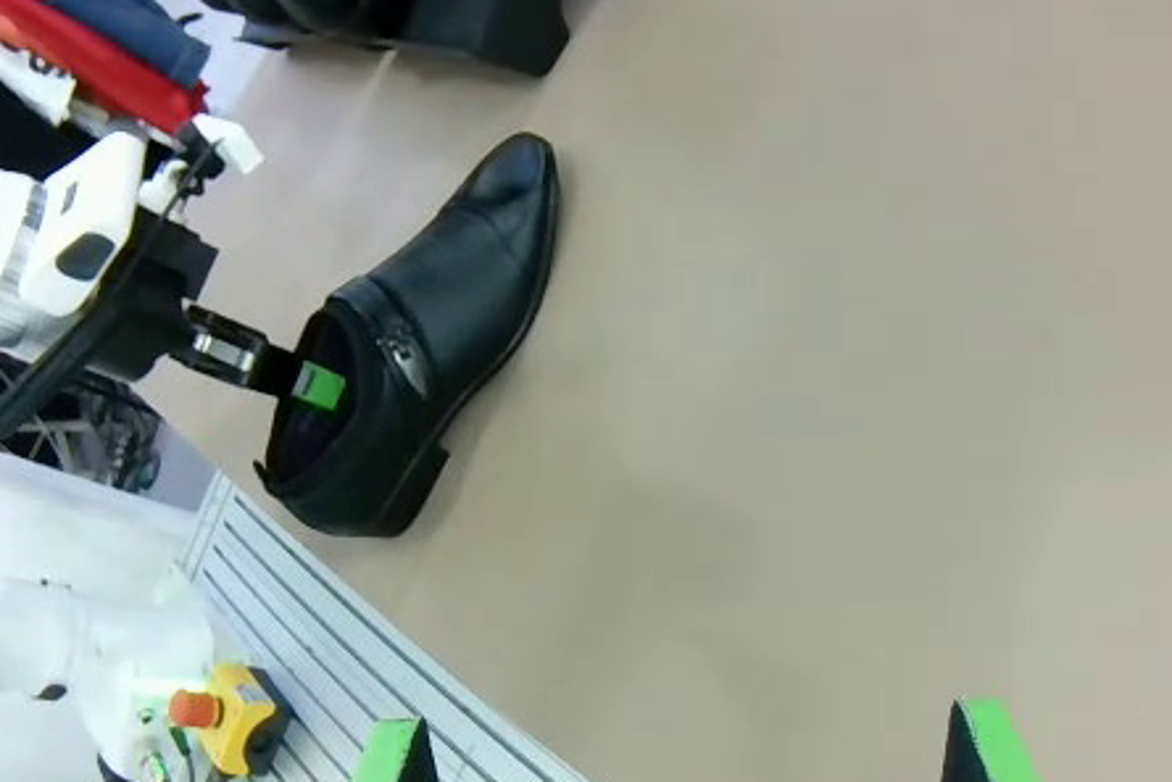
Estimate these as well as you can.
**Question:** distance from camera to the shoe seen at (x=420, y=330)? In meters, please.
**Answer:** approximately 0.532 m

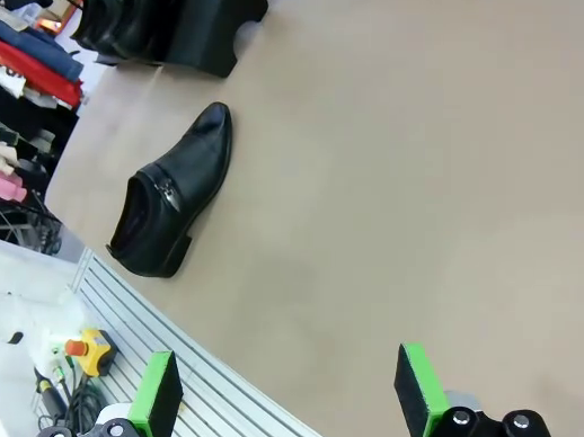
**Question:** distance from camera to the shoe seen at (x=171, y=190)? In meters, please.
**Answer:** approximately 0.529 m

